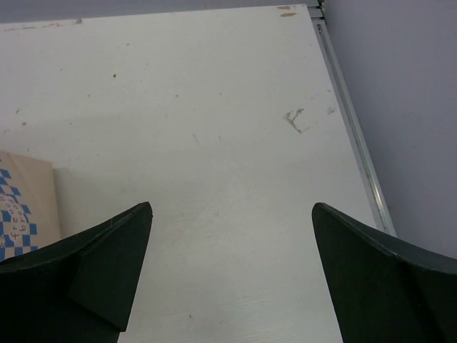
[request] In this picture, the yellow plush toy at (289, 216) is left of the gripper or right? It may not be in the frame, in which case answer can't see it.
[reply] can't see it
